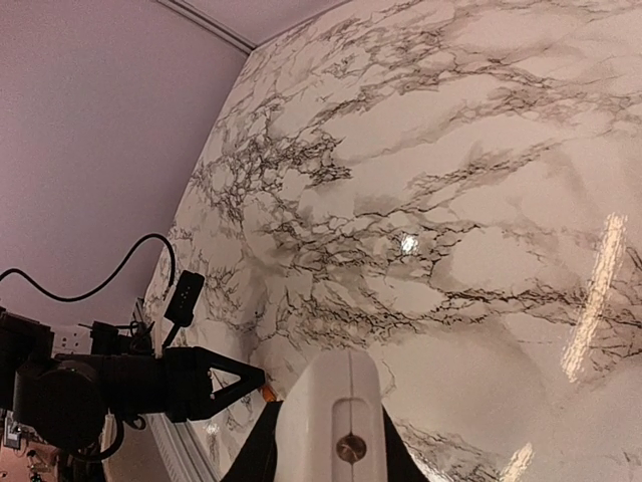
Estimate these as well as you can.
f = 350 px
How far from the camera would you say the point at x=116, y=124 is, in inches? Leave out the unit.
27.3
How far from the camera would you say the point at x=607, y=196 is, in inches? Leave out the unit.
6.1
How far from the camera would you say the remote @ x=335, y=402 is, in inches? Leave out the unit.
2.3
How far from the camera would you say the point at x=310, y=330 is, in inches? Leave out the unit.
12.3
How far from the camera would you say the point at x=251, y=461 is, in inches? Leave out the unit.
2.5
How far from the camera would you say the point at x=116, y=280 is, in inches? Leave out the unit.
30.3
